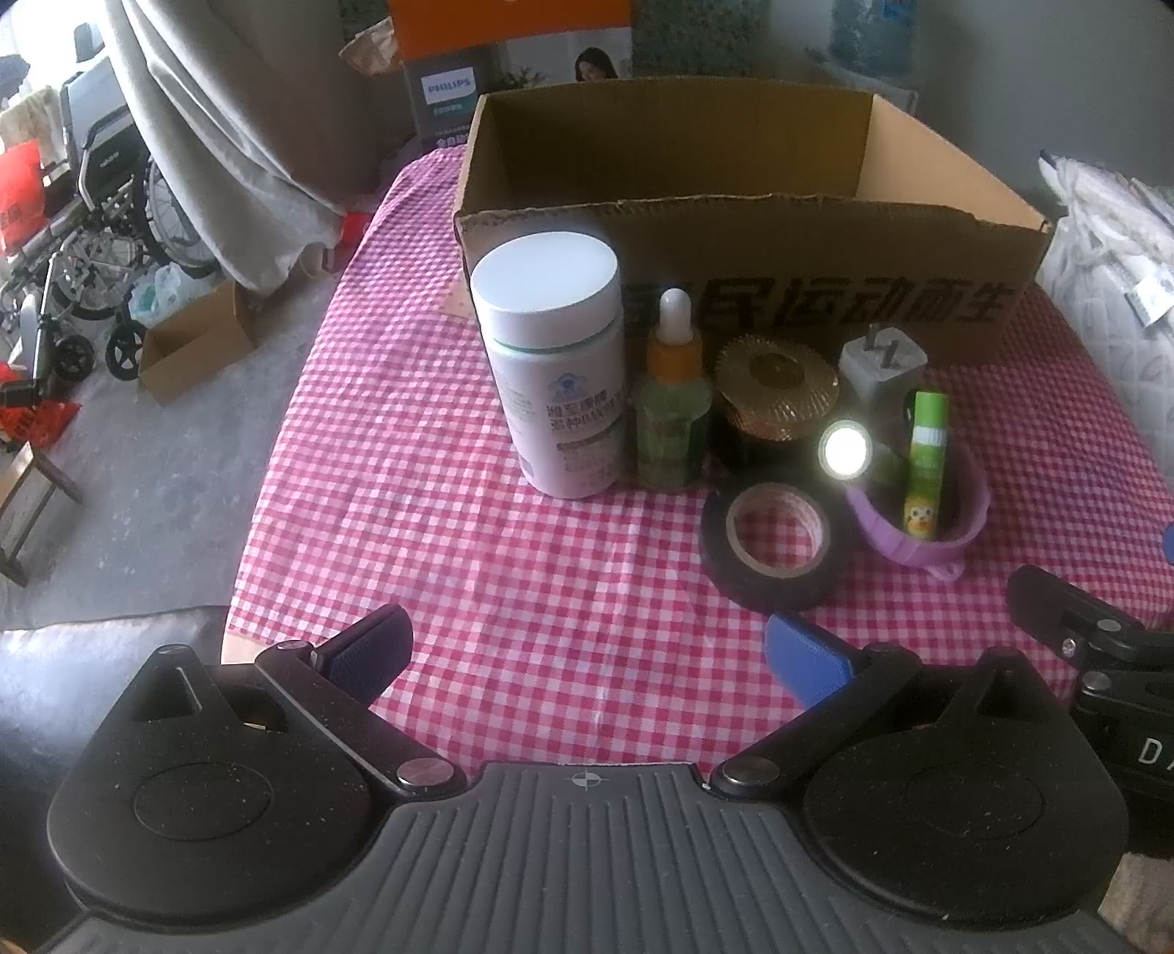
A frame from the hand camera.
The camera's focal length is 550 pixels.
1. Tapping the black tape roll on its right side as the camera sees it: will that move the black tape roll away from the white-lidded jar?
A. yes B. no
B
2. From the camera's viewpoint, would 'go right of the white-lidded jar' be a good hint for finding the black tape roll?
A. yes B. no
A
